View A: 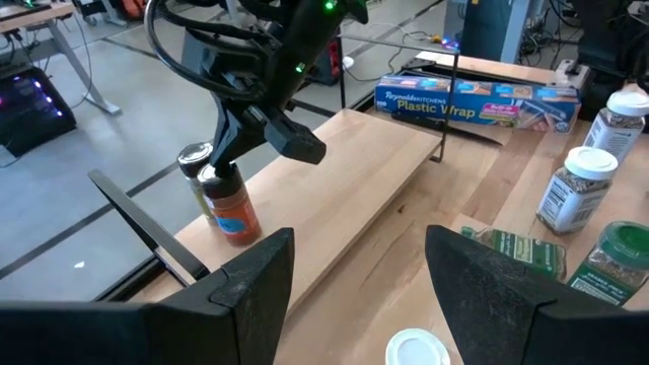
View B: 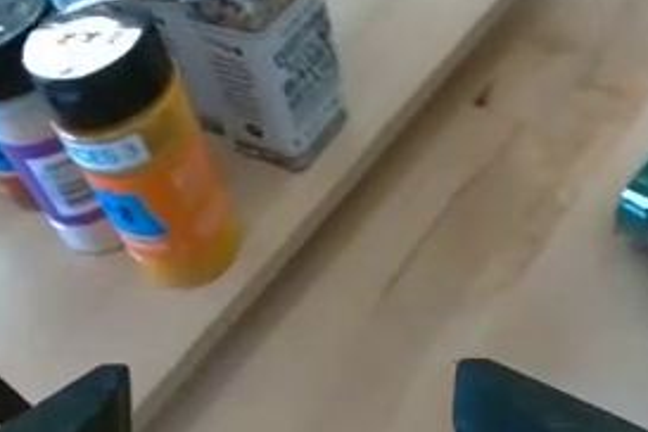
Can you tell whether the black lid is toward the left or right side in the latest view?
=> left
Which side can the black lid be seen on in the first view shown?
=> left
